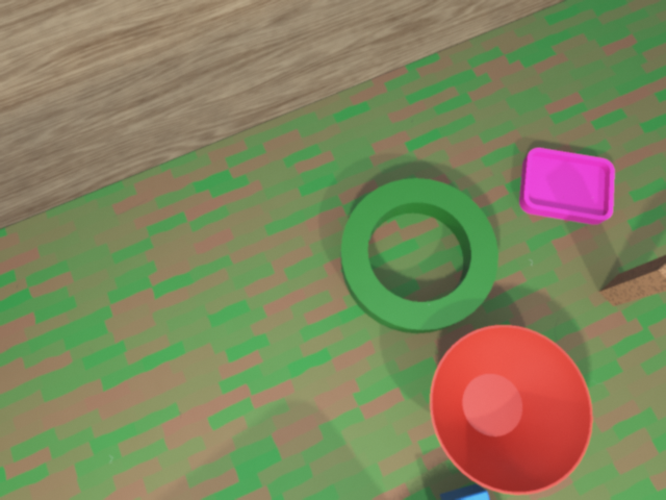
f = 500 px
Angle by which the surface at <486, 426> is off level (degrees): 0°
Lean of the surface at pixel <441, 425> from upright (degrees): 33°
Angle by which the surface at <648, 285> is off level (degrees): 90°
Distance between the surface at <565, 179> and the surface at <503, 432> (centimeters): 20.4 cm
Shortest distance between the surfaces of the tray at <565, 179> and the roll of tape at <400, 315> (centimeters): 4.0 cm
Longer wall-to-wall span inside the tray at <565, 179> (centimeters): 6.2 cm
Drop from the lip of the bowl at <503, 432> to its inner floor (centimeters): 3.9 cm
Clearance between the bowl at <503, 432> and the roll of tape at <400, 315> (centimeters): 1.7 cm
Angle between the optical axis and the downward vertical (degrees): 16°
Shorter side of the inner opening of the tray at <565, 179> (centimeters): 4.6 cm
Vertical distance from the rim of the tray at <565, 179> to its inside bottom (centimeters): 0.8 cm
